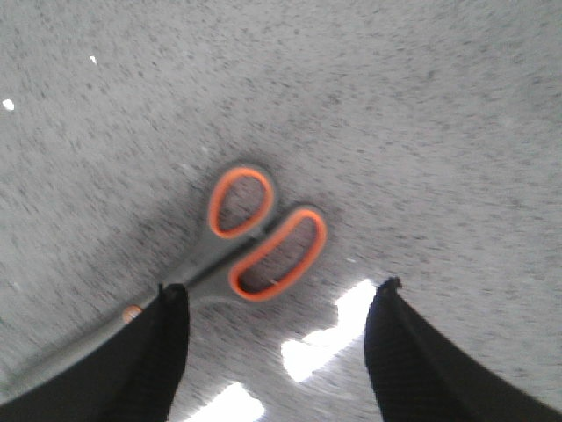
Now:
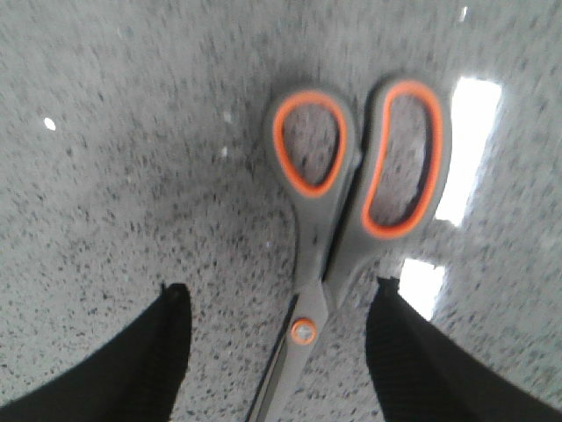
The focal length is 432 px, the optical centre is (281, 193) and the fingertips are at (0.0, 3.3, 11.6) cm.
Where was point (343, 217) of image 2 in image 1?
[220, 263]
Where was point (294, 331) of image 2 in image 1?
[126, 311]
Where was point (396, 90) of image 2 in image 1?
[308, 213]
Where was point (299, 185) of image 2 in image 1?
[213, 222]
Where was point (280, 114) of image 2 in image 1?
[236, 173]
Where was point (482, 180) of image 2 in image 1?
[313, 304]
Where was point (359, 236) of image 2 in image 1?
[221, 283]
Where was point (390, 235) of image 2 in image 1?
[239, 294]
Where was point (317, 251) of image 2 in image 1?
[189, 269]
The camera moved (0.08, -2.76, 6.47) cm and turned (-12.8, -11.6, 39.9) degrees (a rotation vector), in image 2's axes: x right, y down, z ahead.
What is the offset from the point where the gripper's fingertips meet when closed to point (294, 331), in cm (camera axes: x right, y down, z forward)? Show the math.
Same point in image 1: (126, 311)
Lens distortion: small
With the camera's turn undone = (126, 311) rotated by (12.8, 11.6, -39.9) degrees = (289, 254)
Shift in y = 254 - 331 = -77 px
Pixels from centre = 254 - 193 = 61 px
Depth = (focal length * move down - pixels from centre * move ahead) / shift = (432 * (-2.76) - 61 * 6.47) / (-77) = (-1192.32 - 394.67) / (-77) = -1586.99 / (-77) = 20.6 cm
Right of the camera = (x - centre x) * depth / focal length = (294 - 281) * 20.6 / 432 = 0.6 cm
Down from the camera = (y - centre y) * depth / focal length = (331 - 193) * 20.6 / 432 = 6.6 cm
Offset = (right, down, depth) - fingertips = (0.6, 6.6, 20.6) - (0.0, 3.3, 11.6) = (0.6, 3.3, 9.0) cm
Between the fingers? no
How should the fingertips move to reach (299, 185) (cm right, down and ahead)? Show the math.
Same point in image 1: (213, 222)
Lens distortion: small
With the camera's turn undone = (213, 222) rotated by (12.8, 11.6, -39.9) degrees = (296, 140)
Shift in y = 140 - 185 = -45 px
Pixels from centre = 140 - 193 = -53 px
Depth = (focal length * move down - pixels from centre * move ahead) / shift = (432 * (-2.76) - (-53) * 6.47) / (-45) = (-1192.32 - (-342.91)) / (-45) = -849.41 / (-45) = 18.9 cm
Right of the camera = (x - centre x) * depth / focal length = (299 - 281) * 18.9 / 432 = 0.8 cm
Down from the camera = (y - centre y) * depth / focal length = (185 - 193) * 18.9 / 432 = -0.3 cm
Offset = (right, down, depth) - fingertips = (0.8, -0.3, 18.9) - (0.0, 3.3, 11.6) = (0.8, -3.6, 7.3) cm
Between the fingers? no
